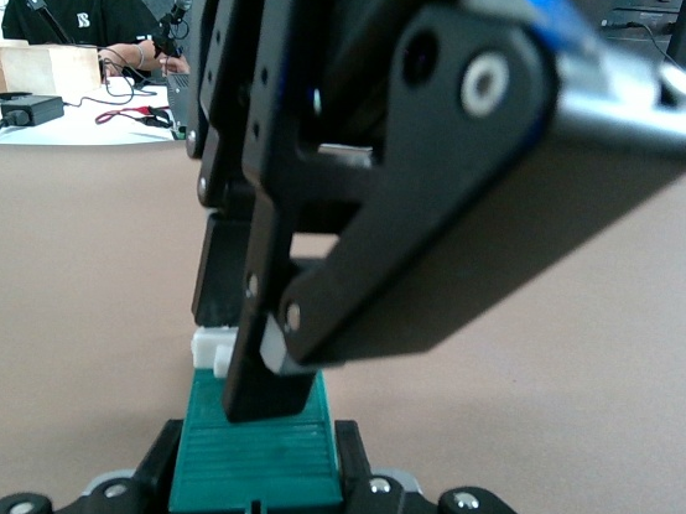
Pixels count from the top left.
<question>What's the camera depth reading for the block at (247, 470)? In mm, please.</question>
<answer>about 121mm</answer>
